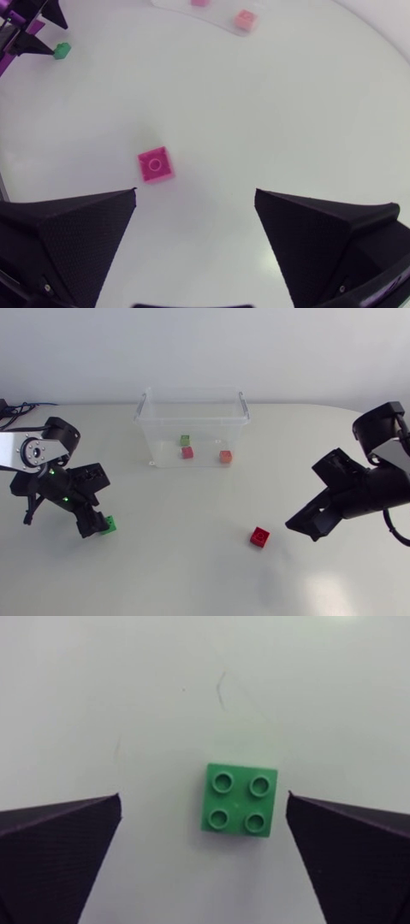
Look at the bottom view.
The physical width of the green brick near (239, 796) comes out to 3.2cm.
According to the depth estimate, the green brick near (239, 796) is 12.3cm from the camera.
